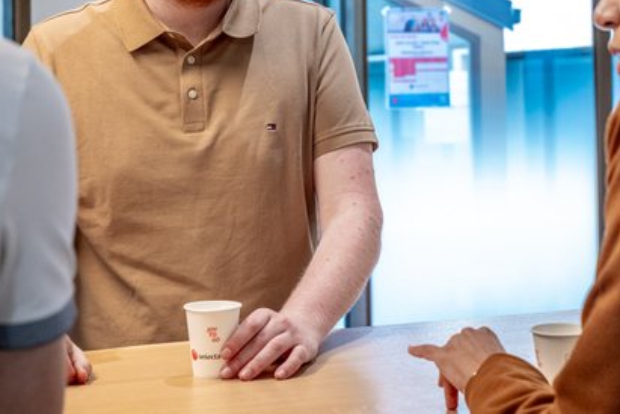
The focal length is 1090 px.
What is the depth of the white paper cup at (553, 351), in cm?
136.8
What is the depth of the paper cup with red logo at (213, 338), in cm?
155.2
